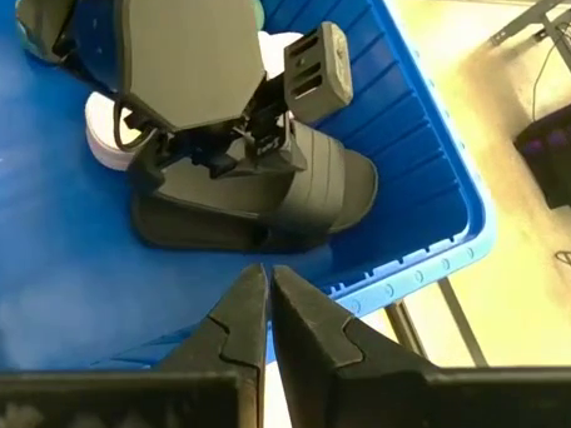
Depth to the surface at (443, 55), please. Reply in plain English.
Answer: The distance between the lens and the surface at (443, 55) is 2.45 m.
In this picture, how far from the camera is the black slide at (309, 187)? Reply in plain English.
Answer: The estimated depth of the black slide at (309, 187) from the camera is 0.35 m.
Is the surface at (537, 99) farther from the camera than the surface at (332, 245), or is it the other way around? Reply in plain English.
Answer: In this photo, of the surface at (537, 99) and the surface at (332, 245), the more distant one is the surface at (537, 99).
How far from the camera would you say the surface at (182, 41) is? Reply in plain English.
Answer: The depth of the surface at (182, 41) is 0.15 m.
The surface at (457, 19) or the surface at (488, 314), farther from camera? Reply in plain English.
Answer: Given the surface at (457, 19) and the surface at (488, 314), the farther one from the lens is the surface at (457, 19).
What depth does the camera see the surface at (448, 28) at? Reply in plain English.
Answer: Looking through the camera, the surface at (448, 28) is about 2.58 m away.
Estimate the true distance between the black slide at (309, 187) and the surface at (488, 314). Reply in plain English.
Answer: The actual distance between the black slide at (309, 187) and the surface at (488, 314) is close to 1.85 m.
